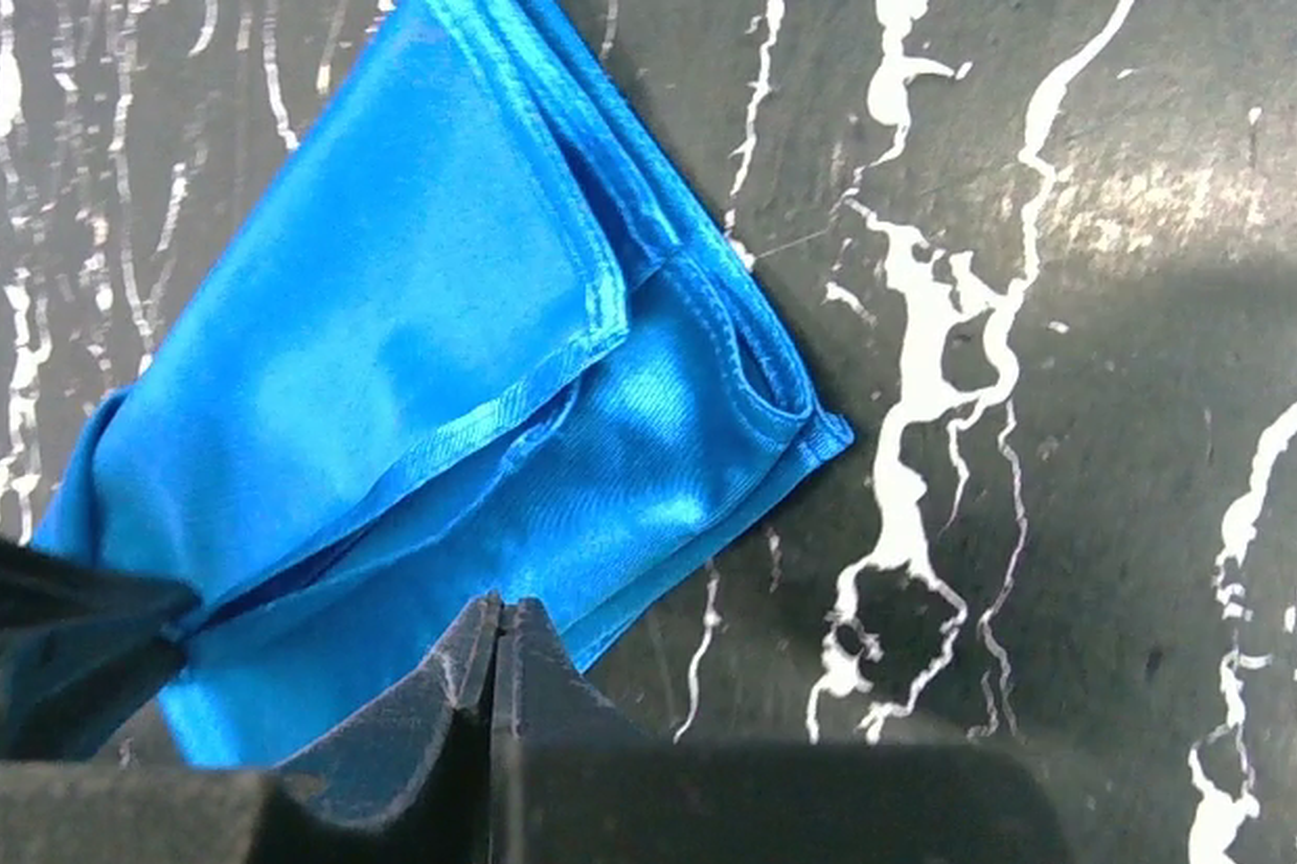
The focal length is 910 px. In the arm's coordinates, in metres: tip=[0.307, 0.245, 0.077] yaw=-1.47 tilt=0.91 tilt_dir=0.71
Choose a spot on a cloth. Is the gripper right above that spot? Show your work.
Cloth: at (473, 396)
Where the gripper would land: (655, 558)
Offset right in the picture ≈ -0.046 m
Offset up in the picture ≈ 0.034 m
Picture right, in the arm's axes = (cos(yaw), sin(yaw)) = (cos(-1.47), sin(-1.47)) = (0.101, -0.995)
Picture up, in the arm's axes = (-sin(yaw), cos(yaw)) = (0.995, 0.101)
Move = offset right × picture right + offset up × picture up = -0.046 × (0.101, -0.995) + 0.034 × (0.995, 0.101) = (0.029, 0.049) m
Goal = tip + move = (0.307, 0.245) + (0.029, 0.049) = (0.336, 0.294) m
Length of the move = √(0.029² + 0.049²) = 0.057 m
Lined up (within 0.02 m)? 0.057 ≥ 0.02, so no
